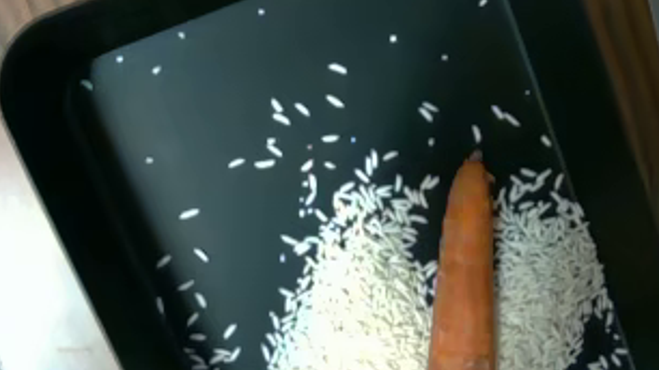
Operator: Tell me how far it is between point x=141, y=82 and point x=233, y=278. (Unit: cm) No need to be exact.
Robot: around 8 centimetres
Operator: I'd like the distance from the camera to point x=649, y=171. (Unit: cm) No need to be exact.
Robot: around 28 centimetres
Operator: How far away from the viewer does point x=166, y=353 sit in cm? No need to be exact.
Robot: around 26 centimetres
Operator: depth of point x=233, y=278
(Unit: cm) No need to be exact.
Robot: around 27 centimetres
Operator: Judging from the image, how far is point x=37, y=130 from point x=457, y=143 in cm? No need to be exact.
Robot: around 15 centimetres
